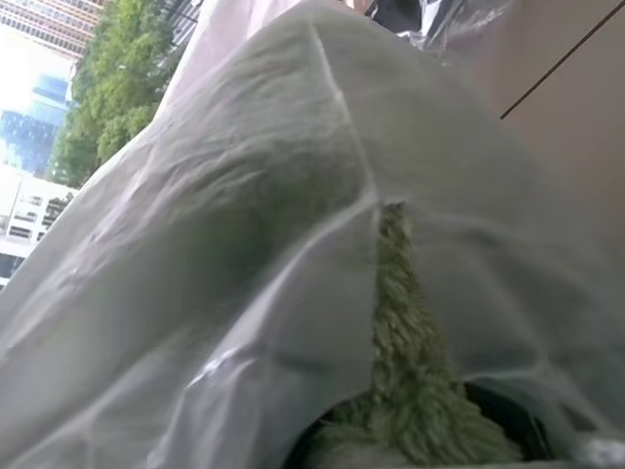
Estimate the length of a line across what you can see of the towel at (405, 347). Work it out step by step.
True size: about 3.4 cm
Edge pixels: (397, 203), (413, 466)
Size in the image = sqrt((413 - 397)^2 + (466 - 203)^2) = 263 px
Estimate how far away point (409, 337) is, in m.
0.062
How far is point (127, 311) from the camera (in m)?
0.071
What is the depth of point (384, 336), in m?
0.061
